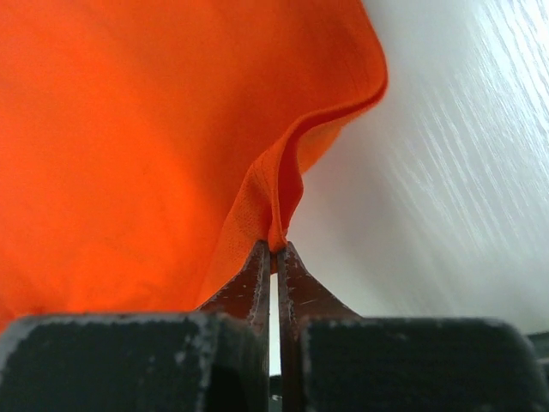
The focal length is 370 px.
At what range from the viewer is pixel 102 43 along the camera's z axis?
21.8cm

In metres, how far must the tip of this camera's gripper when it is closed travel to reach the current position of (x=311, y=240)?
0.072

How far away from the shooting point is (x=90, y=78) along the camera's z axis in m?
0.234

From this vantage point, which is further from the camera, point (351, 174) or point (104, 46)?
point (104, 46)

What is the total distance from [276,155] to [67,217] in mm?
229

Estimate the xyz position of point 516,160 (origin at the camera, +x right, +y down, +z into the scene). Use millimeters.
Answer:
(106, -20, 159)

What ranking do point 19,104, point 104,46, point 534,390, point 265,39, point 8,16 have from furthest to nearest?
point 19,104 → point 8,16 → point 104,46 → point 265,39 → point 534,390

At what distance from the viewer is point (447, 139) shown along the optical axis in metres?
0.167

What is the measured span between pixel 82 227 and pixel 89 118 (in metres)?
0.098

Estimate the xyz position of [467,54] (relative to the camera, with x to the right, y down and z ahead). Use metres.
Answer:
(0.079, -0.063, 0.151)

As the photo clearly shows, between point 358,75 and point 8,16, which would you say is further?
point 8,16

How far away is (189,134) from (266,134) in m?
0.051

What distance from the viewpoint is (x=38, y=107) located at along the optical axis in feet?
0.876

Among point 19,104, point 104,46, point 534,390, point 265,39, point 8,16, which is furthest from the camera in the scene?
point 19,104

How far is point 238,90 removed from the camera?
19.7cm

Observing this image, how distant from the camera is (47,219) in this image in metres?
0.320

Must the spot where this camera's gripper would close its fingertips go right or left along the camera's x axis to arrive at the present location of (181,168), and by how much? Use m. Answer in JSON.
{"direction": "left", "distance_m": 0.059}

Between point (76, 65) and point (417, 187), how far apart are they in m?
0.219

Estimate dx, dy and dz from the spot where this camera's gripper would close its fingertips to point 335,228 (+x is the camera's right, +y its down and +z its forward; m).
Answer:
(0.034, -0.005, 0.059)

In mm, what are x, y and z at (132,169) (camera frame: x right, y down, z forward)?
(-97, -25, 253)

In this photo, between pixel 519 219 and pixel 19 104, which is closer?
pixel 519 219

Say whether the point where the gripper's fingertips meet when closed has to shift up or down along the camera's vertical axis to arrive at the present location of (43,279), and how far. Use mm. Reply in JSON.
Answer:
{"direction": "down", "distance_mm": 55}

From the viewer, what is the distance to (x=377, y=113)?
174 millimetres

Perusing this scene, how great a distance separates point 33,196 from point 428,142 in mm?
316

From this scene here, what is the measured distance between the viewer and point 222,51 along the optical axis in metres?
0.191

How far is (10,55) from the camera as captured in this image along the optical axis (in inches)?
10.06
